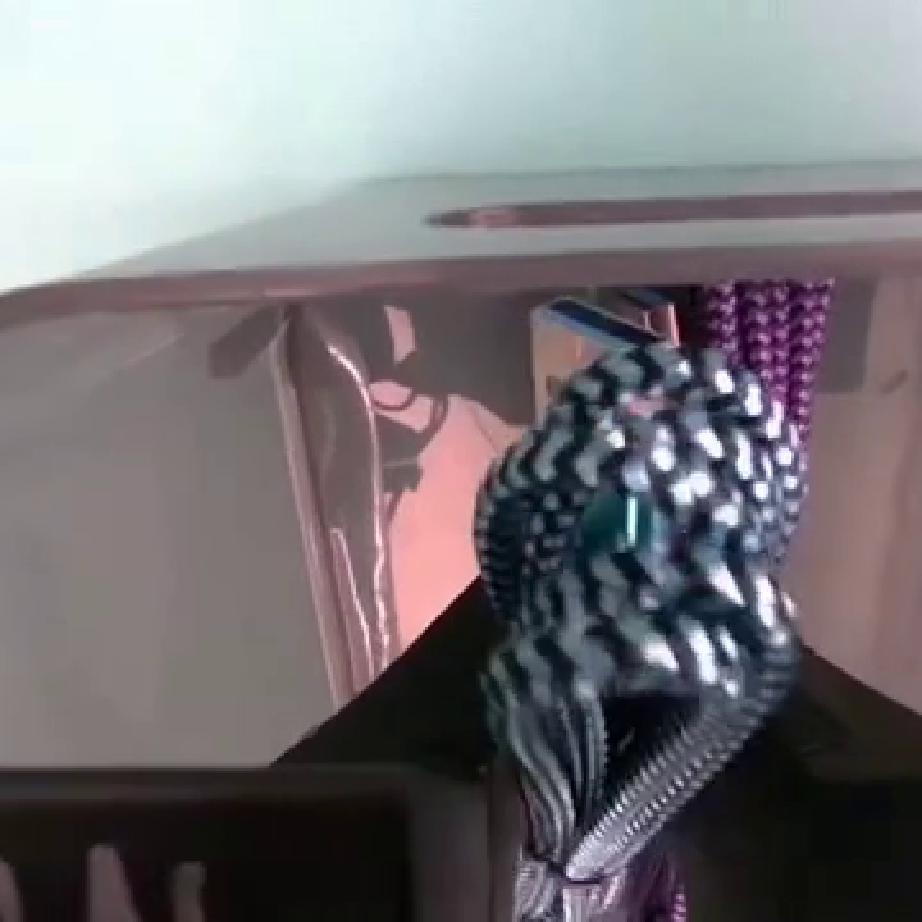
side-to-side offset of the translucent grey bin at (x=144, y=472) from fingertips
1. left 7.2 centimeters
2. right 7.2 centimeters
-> 1. left 7.2 centimeters
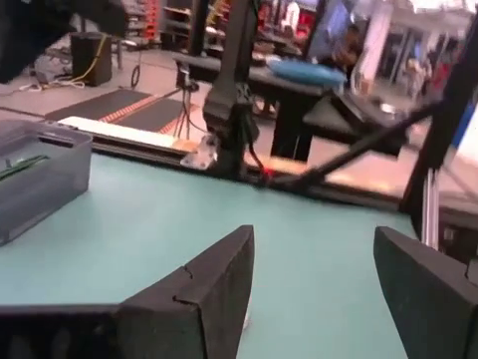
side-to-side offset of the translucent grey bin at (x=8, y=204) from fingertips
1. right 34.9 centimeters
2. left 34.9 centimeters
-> 2. left 34.9 centimeters
